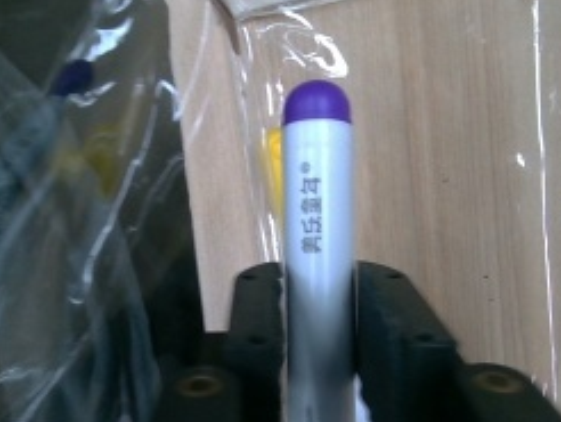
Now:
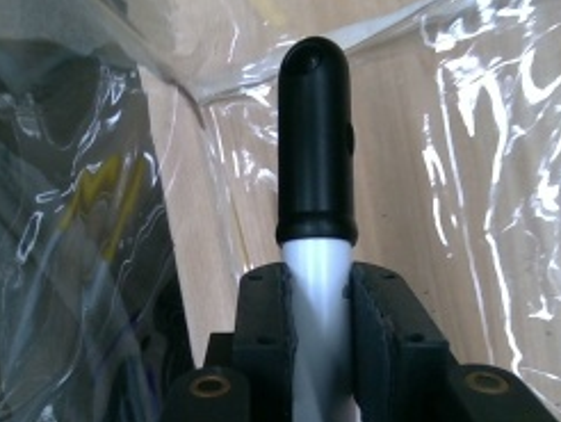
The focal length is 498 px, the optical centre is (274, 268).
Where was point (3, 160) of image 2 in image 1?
[6, 82]
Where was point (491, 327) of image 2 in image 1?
[559, 325]
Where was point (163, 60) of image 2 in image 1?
out of view
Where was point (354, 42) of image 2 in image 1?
out of view
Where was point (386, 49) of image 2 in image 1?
out of view
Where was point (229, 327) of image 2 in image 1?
hidden
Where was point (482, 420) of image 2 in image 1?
on the gripper
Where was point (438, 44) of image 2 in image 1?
out of view
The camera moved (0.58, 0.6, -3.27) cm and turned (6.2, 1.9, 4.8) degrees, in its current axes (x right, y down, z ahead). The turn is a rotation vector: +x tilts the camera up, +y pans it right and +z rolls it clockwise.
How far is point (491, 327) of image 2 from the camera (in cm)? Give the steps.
In image 1: (559, 325)
Lens distortion: small
With the camera's turn undone = (559, 325) rotated by (-6.2, -1.9, -4.8) degrees = (548, 355)
Parallax in x = 548 - 491 = 57 px
Pixels from centre = 548 - 274 = 274 px
Depth = (focal length * move right - pixels from centre * move ahead) / parallax = (498 * 0.58 - 274 * (-3.27)) / 57 = (288.84 - (-895.98)) / 57 = 1184.82 / 57 = 20.8 cm
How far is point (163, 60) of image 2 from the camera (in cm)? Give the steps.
In image 1: out of view, so can't triangulate
Depth ~ 22.3 cm
